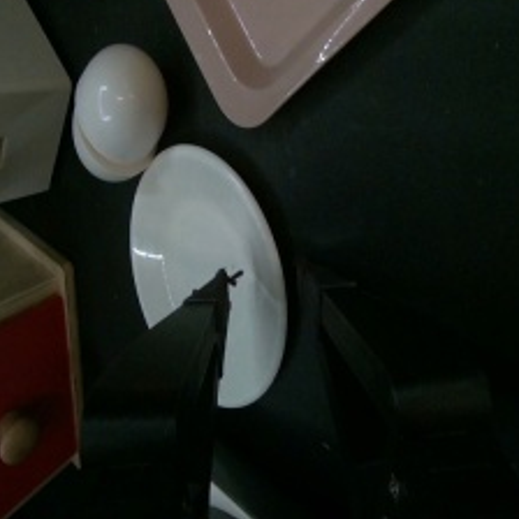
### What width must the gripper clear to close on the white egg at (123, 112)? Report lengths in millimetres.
~39 mm

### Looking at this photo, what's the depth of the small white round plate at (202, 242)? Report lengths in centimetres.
~17.2 cm

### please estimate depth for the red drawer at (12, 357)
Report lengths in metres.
~0.235 m

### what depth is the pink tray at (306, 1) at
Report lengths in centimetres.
~12.0 cm

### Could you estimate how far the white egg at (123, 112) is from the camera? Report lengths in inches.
~5.8 in

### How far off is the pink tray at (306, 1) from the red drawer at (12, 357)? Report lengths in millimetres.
~241 mm

